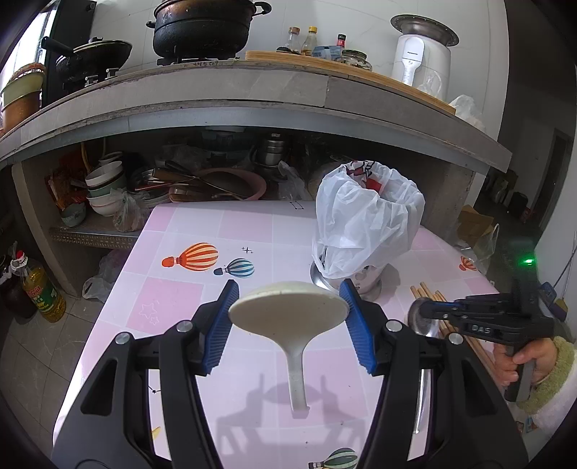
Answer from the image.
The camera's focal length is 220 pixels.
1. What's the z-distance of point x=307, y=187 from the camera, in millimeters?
637mm.
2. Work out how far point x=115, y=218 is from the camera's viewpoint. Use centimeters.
52.0cm.
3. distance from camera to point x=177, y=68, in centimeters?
24.8cm.
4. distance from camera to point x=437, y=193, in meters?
0.504m.
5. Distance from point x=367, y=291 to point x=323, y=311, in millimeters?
237mm.
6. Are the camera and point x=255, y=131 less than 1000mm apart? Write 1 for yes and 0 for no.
1
